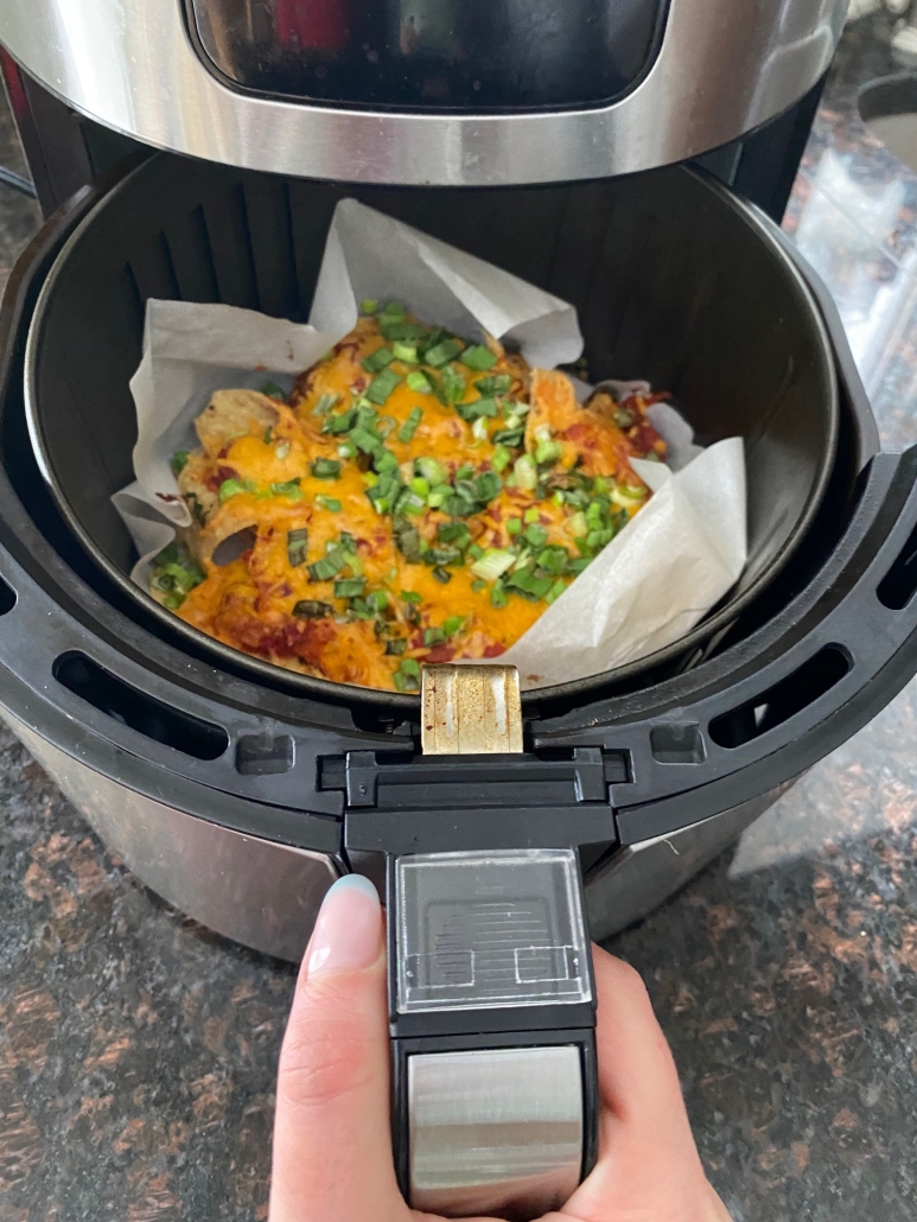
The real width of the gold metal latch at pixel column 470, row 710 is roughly 0.8 inches.
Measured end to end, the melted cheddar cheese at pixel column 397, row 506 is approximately 6.8 inches.
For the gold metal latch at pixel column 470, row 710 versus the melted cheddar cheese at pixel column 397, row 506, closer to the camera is the gold metal latch.
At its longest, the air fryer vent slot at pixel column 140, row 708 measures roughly 1.6 inches.
